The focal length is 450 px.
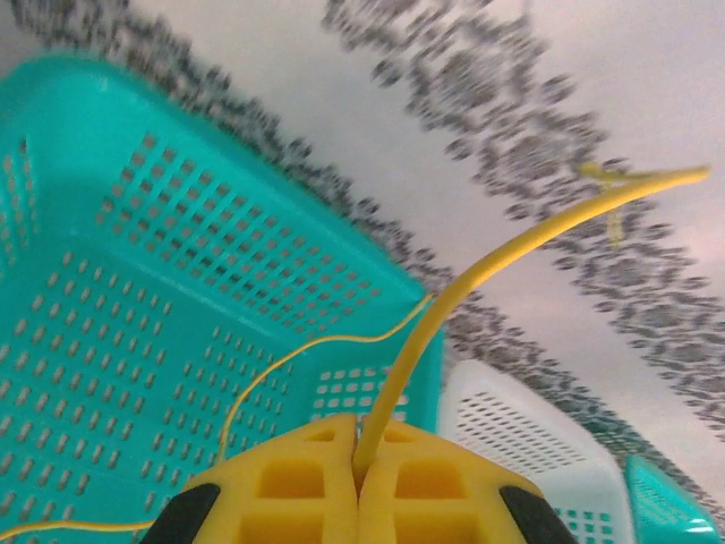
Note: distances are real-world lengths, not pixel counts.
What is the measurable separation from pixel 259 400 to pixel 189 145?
0.568ft

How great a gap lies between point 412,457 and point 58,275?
9.83 inches

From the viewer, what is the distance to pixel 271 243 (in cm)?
26.8

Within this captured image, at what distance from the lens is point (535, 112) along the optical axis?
226 mm

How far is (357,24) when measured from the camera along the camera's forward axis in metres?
0.21

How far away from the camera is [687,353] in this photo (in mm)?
354

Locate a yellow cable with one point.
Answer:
(487, 266)

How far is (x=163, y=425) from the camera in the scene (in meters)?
0.26

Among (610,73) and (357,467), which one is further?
(610,73)

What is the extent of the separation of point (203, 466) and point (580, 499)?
1.153ft

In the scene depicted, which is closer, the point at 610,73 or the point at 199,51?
the point at 610,73

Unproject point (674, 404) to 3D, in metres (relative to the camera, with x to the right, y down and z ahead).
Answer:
(0.305, 0.122, 0.420)

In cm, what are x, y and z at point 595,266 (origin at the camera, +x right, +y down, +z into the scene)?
(16.4, -0.6, 30.2)

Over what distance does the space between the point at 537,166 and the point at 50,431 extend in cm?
29.5

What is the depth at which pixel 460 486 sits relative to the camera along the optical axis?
2.63 inches

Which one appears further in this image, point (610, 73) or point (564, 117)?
point (564, 117)

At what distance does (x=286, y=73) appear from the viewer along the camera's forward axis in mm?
238

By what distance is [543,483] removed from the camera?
0.43 meters
